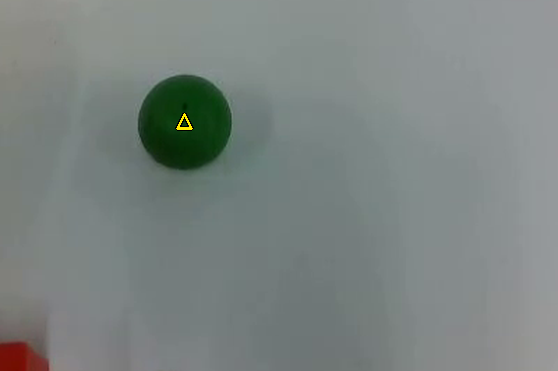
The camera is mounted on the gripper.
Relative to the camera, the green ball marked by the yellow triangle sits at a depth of 15 inches.
